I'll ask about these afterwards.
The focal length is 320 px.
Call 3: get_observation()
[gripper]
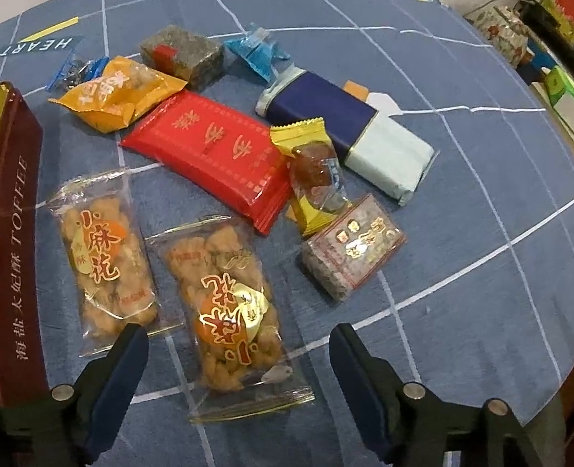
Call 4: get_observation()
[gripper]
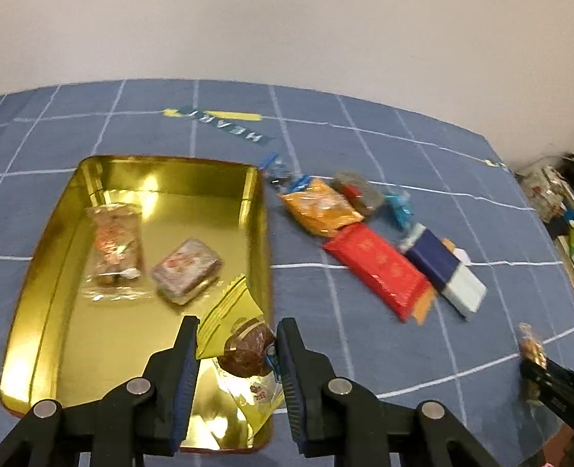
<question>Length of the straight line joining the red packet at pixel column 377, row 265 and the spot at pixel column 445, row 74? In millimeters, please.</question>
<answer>489 mm</answer>
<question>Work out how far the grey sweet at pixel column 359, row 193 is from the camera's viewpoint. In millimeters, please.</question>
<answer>339 mm</answer>
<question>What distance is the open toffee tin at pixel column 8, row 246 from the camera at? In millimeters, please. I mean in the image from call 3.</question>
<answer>113 mm</answer>
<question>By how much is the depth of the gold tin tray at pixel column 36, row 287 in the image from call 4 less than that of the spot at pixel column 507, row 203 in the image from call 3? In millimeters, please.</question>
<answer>46 mm</answer>
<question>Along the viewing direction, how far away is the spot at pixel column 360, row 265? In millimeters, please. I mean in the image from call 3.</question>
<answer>150 mm</answer>
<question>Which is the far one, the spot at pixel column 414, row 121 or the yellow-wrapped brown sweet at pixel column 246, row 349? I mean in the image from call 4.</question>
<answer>the spot at pixel column 414, row 121</answer>
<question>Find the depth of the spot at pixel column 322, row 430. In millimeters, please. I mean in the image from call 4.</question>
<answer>64 mm</answer>
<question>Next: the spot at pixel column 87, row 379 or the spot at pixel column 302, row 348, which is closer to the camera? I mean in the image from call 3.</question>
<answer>the spot at pixel column 87, row 379</answer>
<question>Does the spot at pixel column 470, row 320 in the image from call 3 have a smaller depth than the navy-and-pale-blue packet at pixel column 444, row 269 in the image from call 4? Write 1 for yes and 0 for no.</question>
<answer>1</answer>
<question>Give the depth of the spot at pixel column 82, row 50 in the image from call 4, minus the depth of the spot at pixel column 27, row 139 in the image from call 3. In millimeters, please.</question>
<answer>230 mm</answer>
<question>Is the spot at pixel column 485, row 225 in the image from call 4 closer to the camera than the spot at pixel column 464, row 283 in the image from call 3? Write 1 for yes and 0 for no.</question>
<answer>0</answer>
